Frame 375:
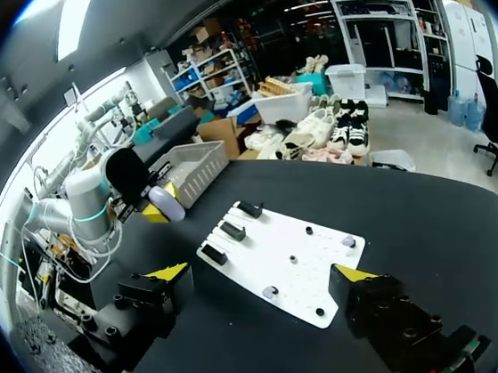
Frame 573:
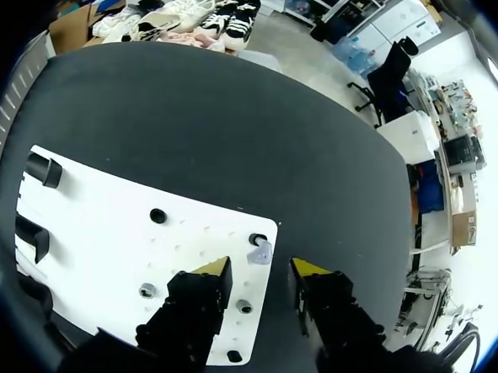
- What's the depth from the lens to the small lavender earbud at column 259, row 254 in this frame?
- 11.2 cm.
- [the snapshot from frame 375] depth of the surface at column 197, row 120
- 152.4 cm.
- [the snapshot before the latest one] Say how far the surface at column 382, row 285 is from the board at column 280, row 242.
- 27.1 cm.
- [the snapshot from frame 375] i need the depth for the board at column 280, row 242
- 32.1 cm.
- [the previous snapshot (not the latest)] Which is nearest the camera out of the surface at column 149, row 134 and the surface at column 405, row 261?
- The surface at column 405, row 261.
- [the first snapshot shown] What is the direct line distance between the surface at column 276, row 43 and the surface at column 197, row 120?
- 288.3 cm.
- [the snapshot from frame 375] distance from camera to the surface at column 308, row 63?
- 126.3 cm.
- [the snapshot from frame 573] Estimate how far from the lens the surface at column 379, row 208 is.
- 23.2 cm.
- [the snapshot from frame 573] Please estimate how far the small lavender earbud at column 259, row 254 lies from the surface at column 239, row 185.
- 6.8 cm.
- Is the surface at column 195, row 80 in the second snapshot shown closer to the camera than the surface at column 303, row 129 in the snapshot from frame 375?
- Yes.
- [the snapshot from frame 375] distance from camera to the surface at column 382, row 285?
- 5.6 cm.
